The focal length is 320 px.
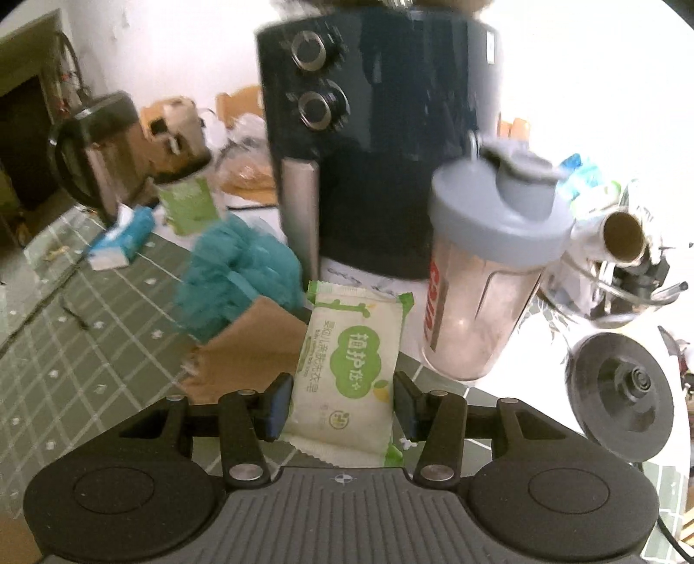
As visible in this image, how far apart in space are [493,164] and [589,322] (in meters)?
0.229

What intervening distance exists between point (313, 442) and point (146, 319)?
11.92 inches

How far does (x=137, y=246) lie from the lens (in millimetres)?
429

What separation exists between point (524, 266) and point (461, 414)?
0.096 metres

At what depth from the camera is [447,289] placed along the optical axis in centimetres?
19.3

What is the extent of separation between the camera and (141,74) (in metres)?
0.918

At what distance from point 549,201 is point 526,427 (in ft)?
0.351

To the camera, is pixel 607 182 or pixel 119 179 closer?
pixel 607 182

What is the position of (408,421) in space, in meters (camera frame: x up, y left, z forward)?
(-0.042, -0.023, 0.106)

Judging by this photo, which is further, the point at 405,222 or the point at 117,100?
the point at 117,100

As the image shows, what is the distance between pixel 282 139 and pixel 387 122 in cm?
10.8

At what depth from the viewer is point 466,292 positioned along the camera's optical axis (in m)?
0.182

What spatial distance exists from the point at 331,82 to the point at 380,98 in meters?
0.041

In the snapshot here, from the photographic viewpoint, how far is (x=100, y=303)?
358 mm

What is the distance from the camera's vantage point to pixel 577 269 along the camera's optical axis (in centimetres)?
21.5

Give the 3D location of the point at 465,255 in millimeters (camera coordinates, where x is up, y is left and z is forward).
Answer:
(24, -64, 162)

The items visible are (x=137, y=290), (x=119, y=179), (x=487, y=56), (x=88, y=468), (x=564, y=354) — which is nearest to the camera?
(x=88, y=468)

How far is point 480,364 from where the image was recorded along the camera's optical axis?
0.762ft

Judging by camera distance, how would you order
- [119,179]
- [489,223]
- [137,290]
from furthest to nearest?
[119,179] → [137,290] → [489,223]

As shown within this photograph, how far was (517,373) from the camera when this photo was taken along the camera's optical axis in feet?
0.842

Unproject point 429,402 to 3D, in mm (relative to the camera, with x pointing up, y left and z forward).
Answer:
(-35, -29, 104)

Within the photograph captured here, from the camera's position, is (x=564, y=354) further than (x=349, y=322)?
Yes

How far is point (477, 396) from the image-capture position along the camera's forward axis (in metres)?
0.246
